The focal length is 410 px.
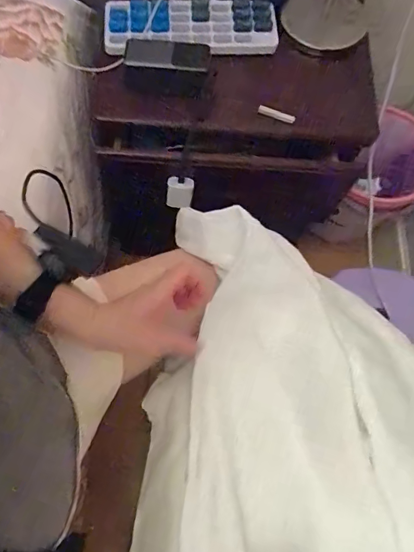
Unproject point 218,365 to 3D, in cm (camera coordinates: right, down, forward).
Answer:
(1.4, 12.2, 55.2)

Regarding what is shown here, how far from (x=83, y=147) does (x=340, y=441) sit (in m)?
0.584

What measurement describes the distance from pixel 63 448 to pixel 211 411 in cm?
24.2

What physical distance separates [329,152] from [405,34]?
601 mm

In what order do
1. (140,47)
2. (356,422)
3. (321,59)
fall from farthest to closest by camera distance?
(321,59)
(140,47)
(356,422)

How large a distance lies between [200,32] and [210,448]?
658 mm

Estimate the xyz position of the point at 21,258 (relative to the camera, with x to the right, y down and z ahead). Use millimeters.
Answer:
(-185, -17, 394)

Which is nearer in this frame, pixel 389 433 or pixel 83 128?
pixel 389 433

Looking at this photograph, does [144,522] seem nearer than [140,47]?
Yes

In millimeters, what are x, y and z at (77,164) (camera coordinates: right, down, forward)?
(-219, -185, 685)

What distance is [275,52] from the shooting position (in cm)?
72.6

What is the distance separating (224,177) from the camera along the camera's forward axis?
71.0 cm

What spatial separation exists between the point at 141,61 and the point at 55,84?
0.149m

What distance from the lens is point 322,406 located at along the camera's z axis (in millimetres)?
514

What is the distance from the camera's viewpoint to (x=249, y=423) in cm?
53.3

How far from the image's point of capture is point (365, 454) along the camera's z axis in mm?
484

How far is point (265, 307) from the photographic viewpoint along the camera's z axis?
528mm

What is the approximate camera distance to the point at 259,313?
533 millimetres

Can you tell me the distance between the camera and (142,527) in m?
0.508

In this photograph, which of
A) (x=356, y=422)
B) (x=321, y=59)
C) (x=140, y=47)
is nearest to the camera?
(x=356, y=422)

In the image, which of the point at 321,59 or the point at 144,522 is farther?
the point at 321,59

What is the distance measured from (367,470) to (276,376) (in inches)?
5.69

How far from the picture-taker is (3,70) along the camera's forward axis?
0.643 meters
